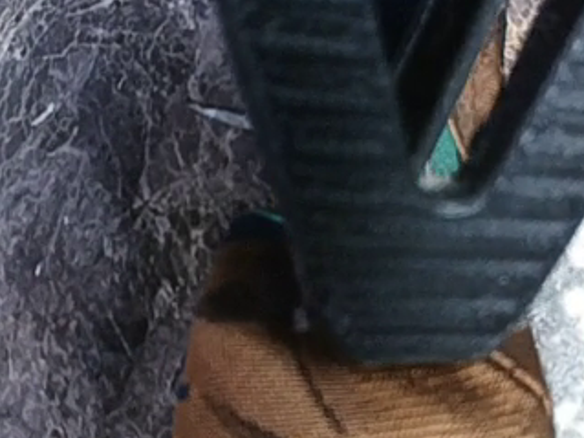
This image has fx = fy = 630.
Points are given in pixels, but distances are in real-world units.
Measure the straight-line distance from the spot at [581, 350] to the spot at [335, 57]. No need to be exact. Use a full sentence. The Euclidean distance from the spot at [581, 350] to the spot at [335, 57] measures 87 mm.
Depth of the spot at [138, 30] from the viewer? No need to be exact. Use a full sentence. Along the camera's viewing axis, the spot at [138, 30] is 137 mm out.
Could you estimate how far the spot at [167, 239] is from the camera? No need to be exact. Use a full sentence. From the viewpoint of this photo, the spot at [167, 239] is 121 mm away.
What distance separates the spot at [79, 250] from the camera? No need to be exact. Use a full sentence. The spot at [79, 250] lies at roughly 122 mm from the camera.
Which object, the spot at [581, 350] or the spot at [335, 57], has more distance to the camera? Use a full sentence. From the camera's viewpoint, the farther of the spot at [581, 350] and the spot at [335, 57] is the spot at [581, 350].
Guess how far the spot at [211, 142] is from the lens. No need to be exact. Use a full sentence. The spot at [211, 142] has a depth from the camera of 126 mm.
